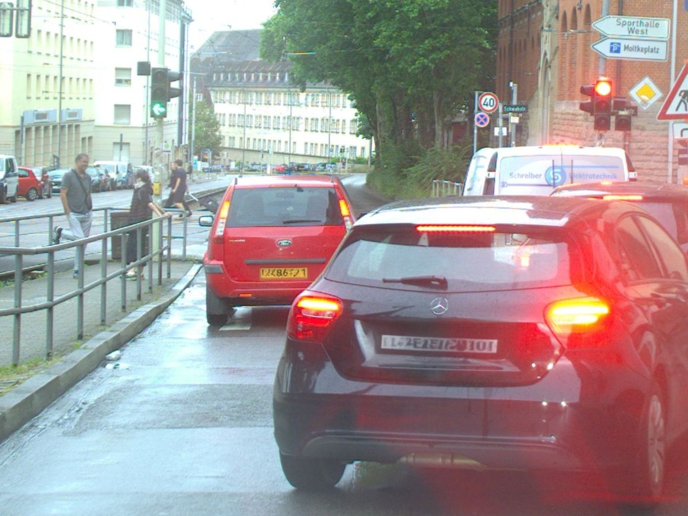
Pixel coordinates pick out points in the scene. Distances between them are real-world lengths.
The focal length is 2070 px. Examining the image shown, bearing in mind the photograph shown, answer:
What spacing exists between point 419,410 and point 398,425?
0.56 ft

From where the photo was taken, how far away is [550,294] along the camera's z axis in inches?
354

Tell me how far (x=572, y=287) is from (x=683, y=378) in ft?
2.01

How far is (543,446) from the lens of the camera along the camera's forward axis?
8.92 metres

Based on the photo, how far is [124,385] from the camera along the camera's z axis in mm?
14466

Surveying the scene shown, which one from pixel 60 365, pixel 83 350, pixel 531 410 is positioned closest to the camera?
pixel 531 410

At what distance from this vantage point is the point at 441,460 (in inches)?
364

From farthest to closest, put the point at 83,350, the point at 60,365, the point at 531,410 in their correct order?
the point at 83,350
the point at 60,365
the point at 531,410

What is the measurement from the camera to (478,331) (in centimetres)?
906

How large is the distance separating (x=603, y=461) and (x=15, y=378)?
20.0 feet

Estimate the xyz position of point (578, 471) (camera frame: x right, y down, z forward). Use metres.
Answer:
(1.01, 0.91, 8.92)

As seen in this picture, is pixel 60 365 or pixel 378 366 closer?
pixel 378 366

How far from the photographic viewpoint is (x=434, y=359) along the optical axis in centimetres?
911

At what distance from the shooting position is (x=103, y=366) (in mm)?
15664

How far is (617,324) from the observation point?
29.5 ft

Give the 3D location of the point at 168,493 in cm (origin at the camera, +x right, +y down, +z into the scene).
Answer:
(-84, 112, 992)

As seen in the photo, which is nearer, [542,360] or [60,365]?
[542,360]

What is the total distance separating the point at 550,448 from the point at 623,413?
0.35m

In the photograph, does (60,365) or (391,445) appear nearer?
(391,445)

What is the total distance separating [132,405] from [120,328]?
19.7 feet

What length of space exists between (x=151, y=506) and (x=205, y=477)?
3.19ft

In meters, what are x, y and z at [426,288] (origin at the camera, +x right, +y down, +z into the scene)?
(0.36, 0.13, 9.11)

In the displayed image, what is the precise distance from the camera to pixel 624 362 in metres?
9.00
